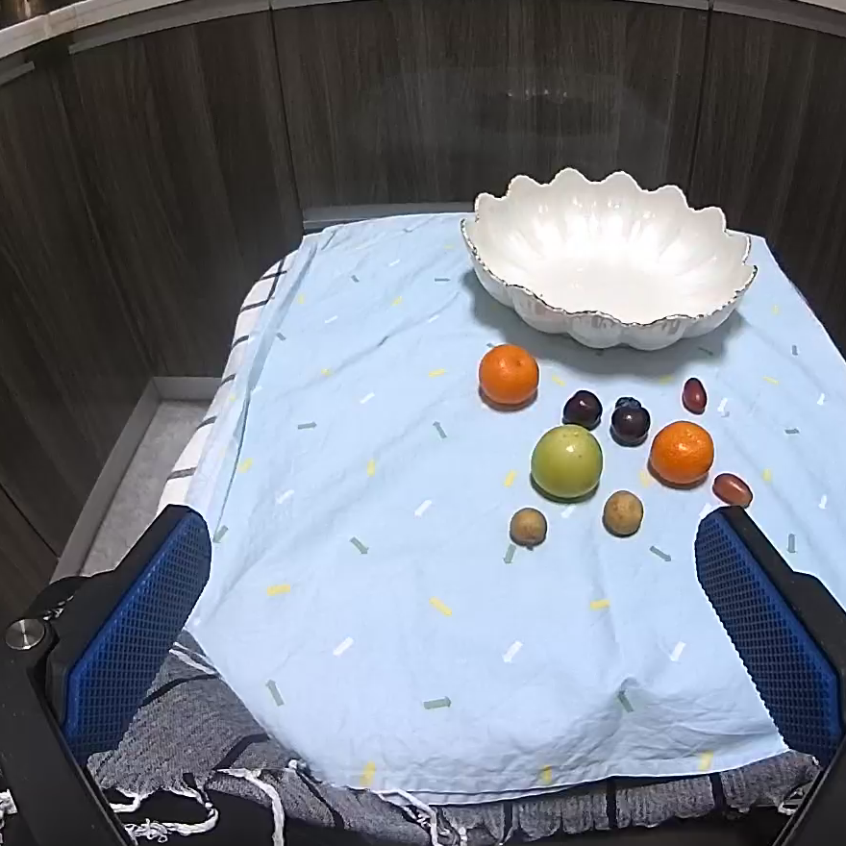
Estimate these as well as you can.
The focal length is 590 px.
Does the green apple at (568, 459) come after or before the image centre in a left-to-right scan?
After.
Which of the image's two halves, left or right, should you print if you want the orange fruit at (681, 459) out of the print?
Left.
